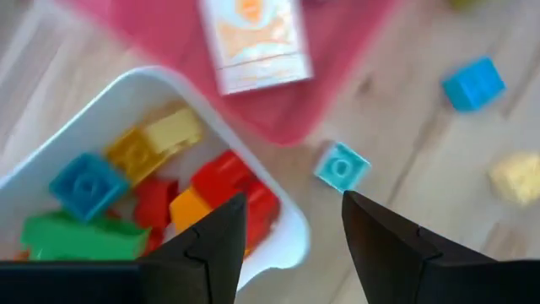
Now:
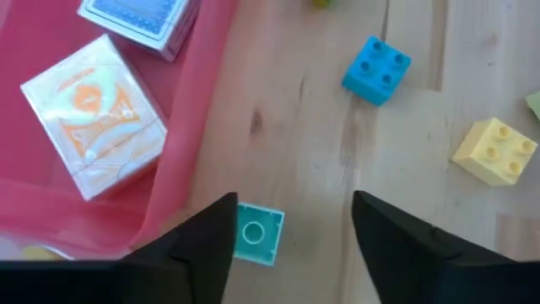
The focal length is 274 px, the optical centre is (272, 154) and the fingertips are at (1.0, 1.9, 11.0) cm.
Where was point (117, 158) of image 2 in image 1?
[259, 69]
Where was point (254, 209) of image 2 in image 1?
[349, 152]
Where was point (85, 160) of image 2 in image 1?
[233, 60]
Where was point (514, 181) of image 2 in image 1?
[526, 200]
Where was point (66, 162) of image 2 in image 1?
[218, 55]
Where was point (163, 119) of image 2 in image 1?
[307, 56]
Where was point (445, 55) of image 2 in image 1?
[526, 94]
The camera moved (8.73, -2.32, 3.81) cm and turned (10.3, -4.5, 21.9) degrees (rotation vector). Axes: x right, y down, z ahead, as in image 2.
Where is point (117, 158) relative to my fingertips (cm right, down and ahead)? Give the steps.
Match in image 1: (259, 69)
Lens distortion: small
Without the rotation = (259, 69) rotated by (-10.3, 4.5, -21.9) degrees = (260, 126)
Disparity in x = 260 − 117 = 143 px
Pixels from centre = 260 − 272 = -12 px
Depth = (focal length × move right − pixels from centre × move ahead) ÷ disparity = (274 × 8.73 − (-12) × 3.81) ÷ 143 = (2392.02 − (-45.72)) ÷ 143 = 2437.74 ÷ 143 = 17.0 cm
Right of the camera = (x − centre x) × depth ÷ focal length = (117 − 272) × 17.0 ÷ 274 = -9.6 cm
Down from the camera = (y − centre y) × depth ÷ focal length = (158 − 154) × 17.0 ÷ 274 = 0.2 cm
From the fingertips = (right, down, depth) − fingertips = (-9.6, 0.2, 17.0) − (1.0, 1.9, 11.0) = (-10.6, -1.7, 6.0) cm
Would the fingertips close on that exact spot? no
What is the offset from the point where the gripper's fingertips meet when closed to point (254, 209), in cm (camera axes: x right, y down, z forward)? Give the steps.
Match in image 1: (349, 152)
Lens distortion: small
Without the rotation = (349, 152) rotated by (-10.3, 4.5, -21.9) degrees = (376, 167)
Disparity in x = 376 − 254 = 122 px
Pixels from centre = 376 − 272 = 104 px
Depth = (focal length × move right − pixels from centre × move ahead) ÷ disparity = (274 × 8.73 − 104 × 3.81) ÷ 122 = (2392.02 − 396.24) ÷ 122 = 1995.78 ÷ 122 = 16.4 cm
Right of the camera = (x − centre x) × depth ÷ focal length = (254 − 272) × 16.4 ÷ 274 = -1.1 cm
Down from the camera = (y − centre y) × depth ÷ focal length = (209 − 154) × 16.4 ÷ 274 = 3.3 cm
From the fingertips = (right, down, depth) − fingertips = (-1.1, 3.3, 16.4) − (1.0, 1.9, 11.0) = (-2.1, 1.4, 5.4) cm
Would the fingertips close on that exact spot? no
